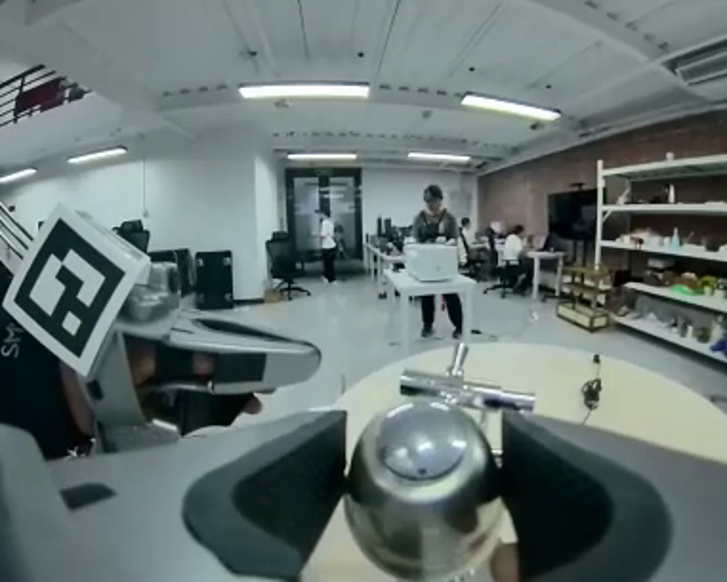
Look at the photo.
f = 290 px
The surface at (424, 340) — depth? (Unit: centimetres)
287.2 cm
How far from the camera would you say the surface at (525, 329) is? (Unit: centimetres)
284.4 cm
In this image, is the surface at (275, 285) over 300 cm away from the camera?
Yes
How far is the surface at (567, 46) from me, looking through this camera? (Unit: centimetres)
158.8 cm
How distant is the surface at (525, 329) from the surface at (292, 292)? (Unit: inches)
149.3 in
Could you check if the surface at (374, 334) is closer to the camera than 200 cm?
No
